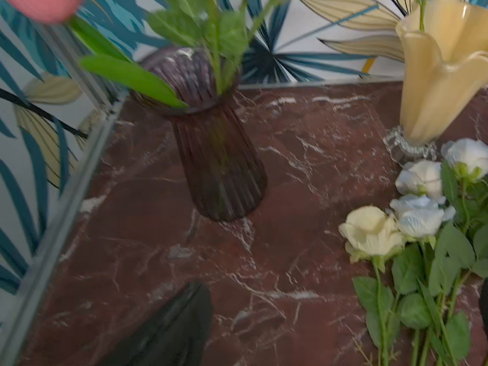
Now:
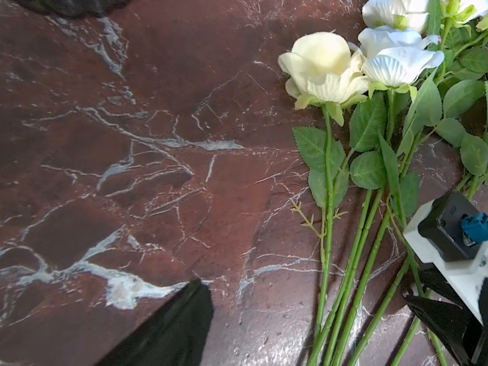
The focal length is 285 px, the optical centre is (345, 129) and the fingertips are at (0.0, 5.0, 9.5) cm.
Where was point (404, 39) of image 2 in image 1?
[418, 203]
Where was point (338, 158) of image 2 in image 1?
[387, 301]
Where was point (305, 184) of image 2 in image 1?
[364, 326]
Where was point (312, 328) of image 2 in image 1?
out of view
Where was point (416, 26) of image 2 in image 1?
[435, 189]
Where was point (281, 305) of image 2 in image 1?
out of view
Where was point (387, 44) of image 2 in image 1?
[407, 209]
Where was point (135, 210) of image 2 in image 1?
[250, 346]
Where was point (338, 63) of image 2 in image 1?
[377, 226]
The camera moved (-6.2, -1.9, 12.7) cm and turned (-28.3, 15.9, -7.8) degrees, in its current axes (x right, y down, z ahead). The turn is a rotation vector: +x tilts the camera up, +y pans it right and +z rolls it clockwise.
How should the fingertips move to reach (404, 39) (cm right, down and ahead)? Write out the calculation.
Same point in image 1: (418, 203)
Lens distortion: small
Corrected for the turn = (418, 203) rotated by (28.3, -15.9, 7.8) degrees = (335, 62)
Disparity in x = 335 − 404 = -69 px
Pixels from centre = 335 − 345 = -10 px
Depth = (focal length × move right − pixels from centre × move ahead) / disparity = (285 × (-6.2) − (-10) × 12.7) / (-69) = (-1767 − (-127)) / (-69) = -1640 / (-69) = 23.8 cm
Right of the camera ≈ 4.9 cm
Down from the camera ≈ -7.0 cm
From the fingertips = (right, down, depth) − fingertips = (4.9, -7.0, 23.8) − (0.0, 5.0, 9.5) = (4.9, -12.0, 14.3) cm
Would closing now pinch that exact spot? no
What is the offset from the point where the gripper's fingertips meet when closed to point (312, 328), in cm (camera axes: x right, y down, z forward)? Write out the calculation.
Same point in image 1: out of view, so can't triangulate
Depth by eye ≈ 24.6 cm
Right of the camera ≈ -2.9 cm
Down from the camera ≈ 16.1 cm
From the fingertips = (right, down, depth) − fingertips = (-2.9, 16.1, 24.6) − (0.0, 5.0, 9.5) = (-2.9, 11.1, 15.1) cm
Would closing now pinch that exact spot? no
